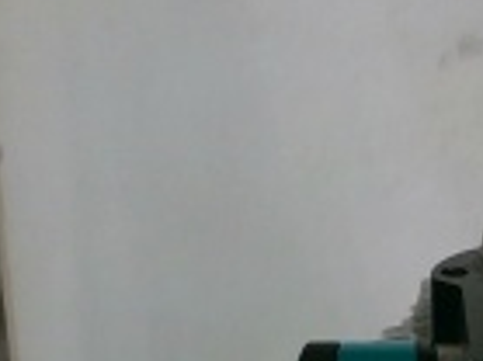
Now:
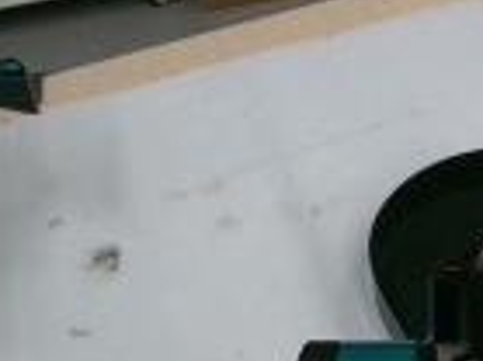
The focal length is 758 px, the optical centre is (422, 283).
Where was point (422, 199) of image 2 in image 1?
out of view
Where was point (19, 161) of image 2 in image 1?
out of view
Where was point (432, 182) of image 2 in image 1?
out of view
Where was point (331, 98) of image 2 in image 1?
out of view
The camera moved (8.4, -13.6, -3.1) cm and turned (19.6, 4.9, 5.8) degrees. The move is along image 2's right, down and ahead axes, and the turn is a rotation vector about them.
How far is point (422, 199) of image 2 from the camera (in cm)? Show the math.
Match in image 1: out of view, so can't triangulate
Depth ≈ 44.9 cm
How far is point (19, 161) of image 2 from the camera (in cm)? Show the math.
Match in image 1: out of view, so can't triangulate
Depth ≈ 50.9 cm
